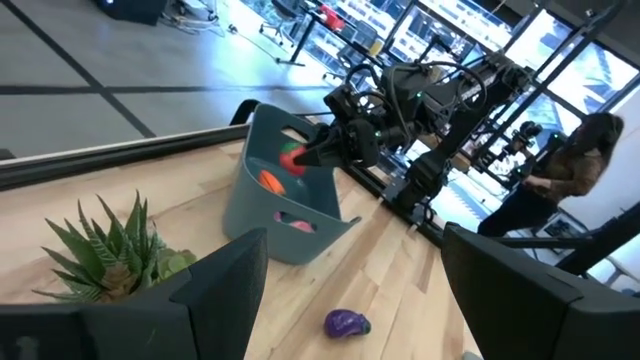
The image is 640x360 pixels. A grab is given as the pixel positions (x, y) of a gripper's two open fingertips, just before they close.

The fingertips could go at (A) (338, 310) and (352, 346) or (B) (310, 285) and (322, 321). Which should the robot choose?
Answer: A

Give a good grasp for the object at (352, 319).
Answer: [[318, 317], [371, 336]]

